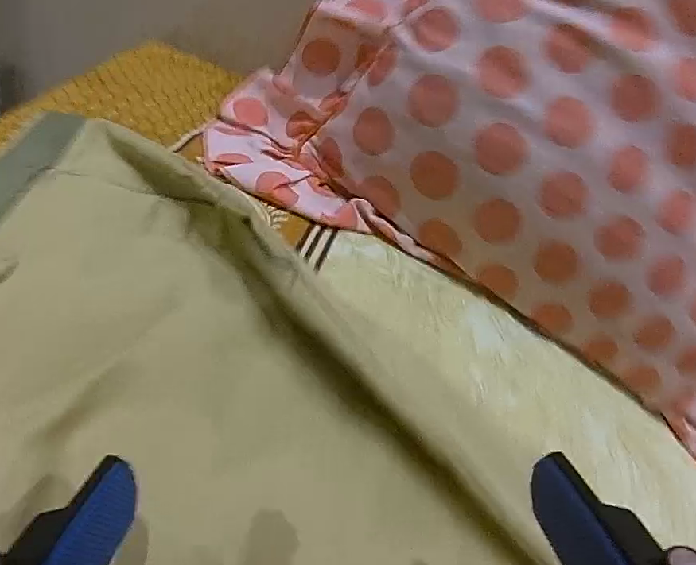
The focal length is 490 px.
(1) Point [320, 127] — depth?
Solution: 30.7 centimeters
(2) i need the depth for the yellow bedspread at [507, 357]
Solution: 27.6 centimeters
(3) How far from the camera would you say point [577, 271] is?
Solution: 26.9 centimeters
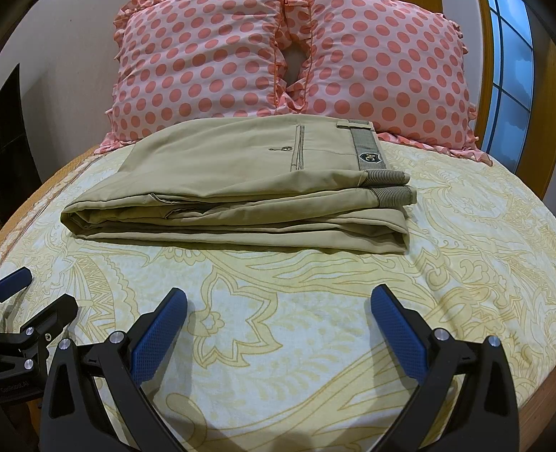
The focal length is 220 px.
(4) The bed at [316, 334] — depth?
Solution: 10.4 centimeters
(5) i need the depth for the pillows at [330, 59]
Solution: 33.2 centimeters
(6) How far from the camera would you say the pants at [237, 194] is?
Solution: 15.1 centimeters
